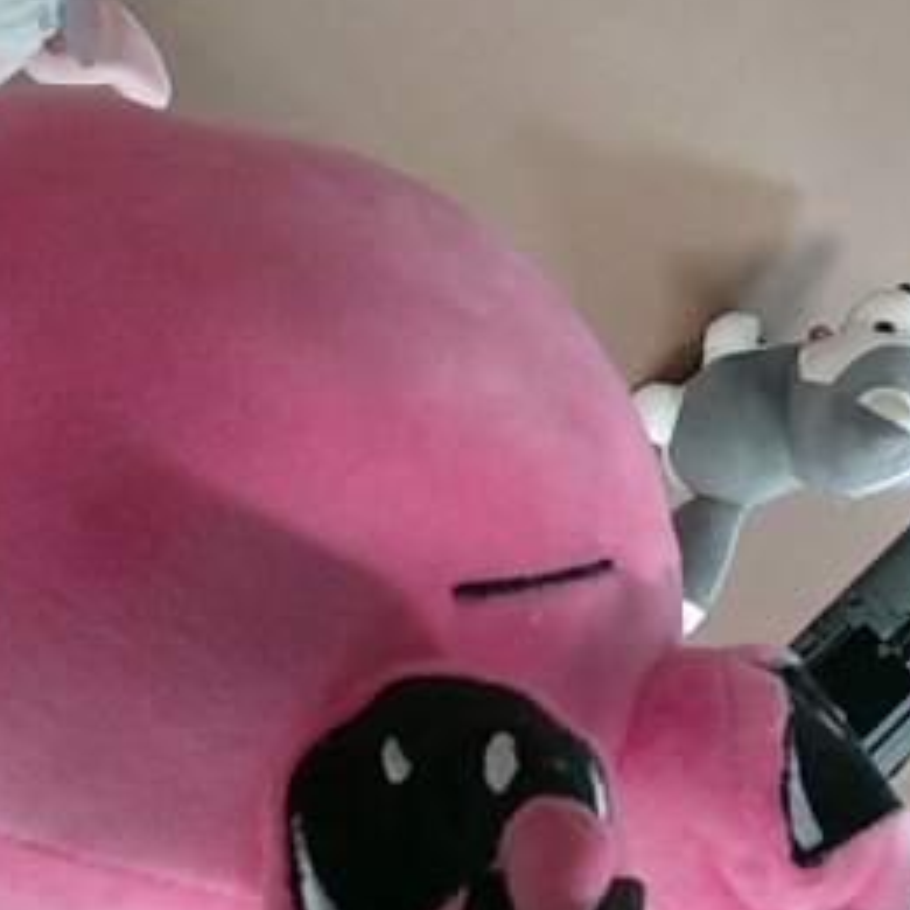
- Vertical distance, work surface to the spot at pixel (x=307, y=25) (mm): 0
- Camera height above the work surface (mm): 489
